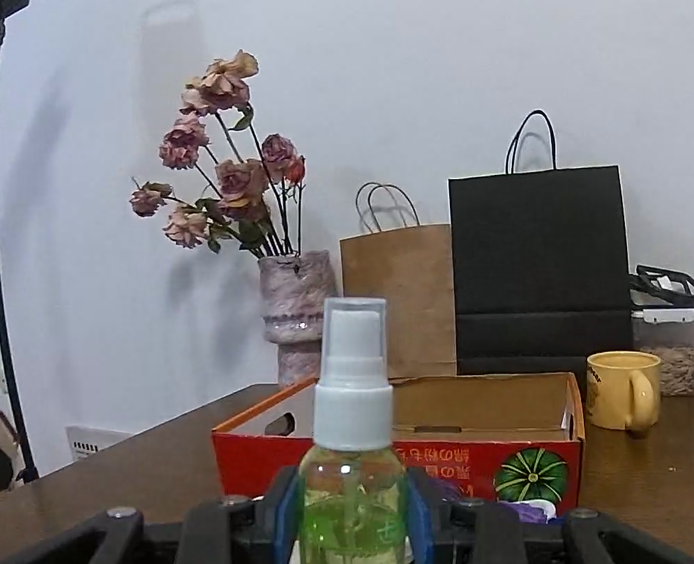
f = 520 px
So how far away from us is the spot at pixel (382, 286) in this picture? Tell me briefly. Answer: Maybe 33.0 in.
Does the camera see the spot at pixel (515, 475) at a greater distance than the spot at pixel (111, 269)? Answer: no
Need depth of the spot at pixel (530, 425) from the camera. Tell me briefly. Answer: About 22.1 in.
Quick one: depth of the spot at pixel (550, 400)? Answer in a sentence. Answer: The camera is 21.8 in from the spot at pixel (550, 400).
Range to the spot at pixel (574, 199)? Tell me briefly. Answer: Looks like 25.8 in.
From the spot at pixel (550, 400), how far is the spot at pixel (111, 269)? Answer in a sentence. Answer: It comes to 41.5 in.
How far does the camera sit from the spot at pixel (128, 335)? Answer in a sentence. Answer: I'd say 46.8 in.
